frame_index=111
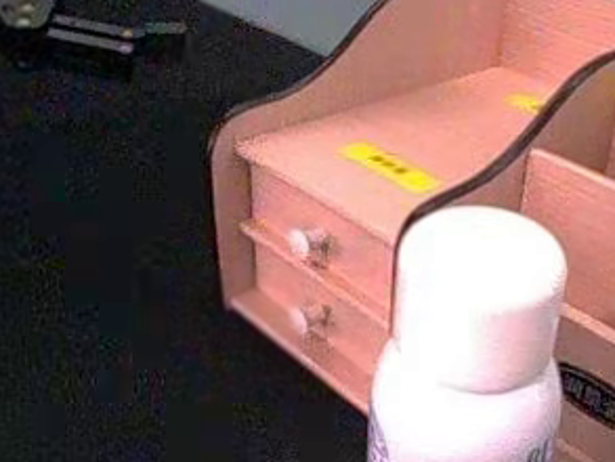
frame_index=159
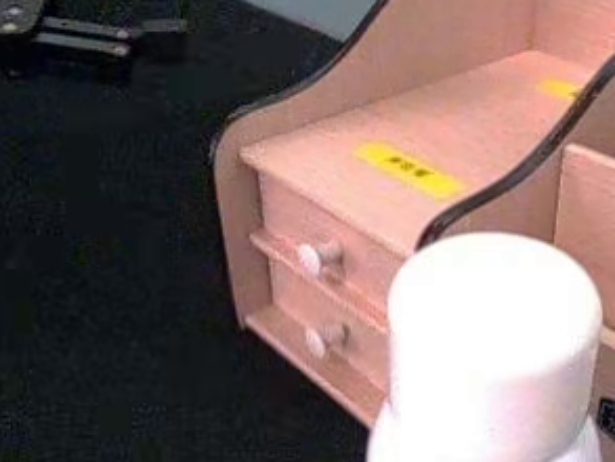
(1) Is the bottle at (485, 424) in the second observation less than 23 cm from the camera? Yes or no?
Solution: yes
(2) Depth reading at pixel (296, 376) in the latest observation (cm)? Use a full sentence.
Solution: Measured from the camera, pixel (296, 376) in the latest observation is 33.4 cm away.
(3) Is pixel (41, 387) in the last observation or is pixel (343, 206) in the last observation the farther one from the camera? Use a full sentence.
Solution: When pixel (41, 387) in the last observation and pixel (343, 206) in the last observation are compared by camera distance, the farther is pixel (41, 387) in the last observation.
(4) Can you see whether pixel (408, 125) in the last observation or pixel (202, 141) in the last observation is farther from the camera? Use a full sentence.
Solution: From the camera's viewpoint, the farther of pixel (408, 125) in the last observation and pixel (202, 141) in the last observation is pixel (202, 141) in the last observation.
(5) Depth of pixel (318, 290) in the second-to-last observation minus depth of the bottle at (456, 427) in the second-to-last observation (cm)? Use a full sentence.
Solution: From the viewpoint, pixel (318, 290) in the second-to-last observation is farther than the bottle at (456, 427) in the second-to-last observation by approximately 18.1 cm.
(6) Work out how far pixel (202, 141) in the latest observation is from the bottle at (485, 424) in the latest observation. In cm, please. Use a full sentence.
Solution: The estimated distance from the bottle at (485, 424) in the latest observation to pixel (202, 141) in the latest observation is 42.3 cm.
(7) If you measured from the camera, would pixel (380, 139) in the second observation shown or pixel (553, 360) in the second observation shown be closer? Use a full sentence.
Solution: Of pixel (553, 360) in the second observation shown and pixel (380, 139) in the second observation shown, the one nearer the lens is pixel (553, 360) in the second observation shown.
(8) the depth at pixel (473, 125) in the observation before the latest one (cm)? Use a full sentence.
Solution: Pixel (473, 125) in the observation before the latest one is at a depth of 37.7 cm.
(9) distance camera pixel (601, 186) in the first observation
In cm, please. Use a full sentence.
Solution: Pixel (601, 186) in the first observation has a depth from the camera of 28.0 cm.
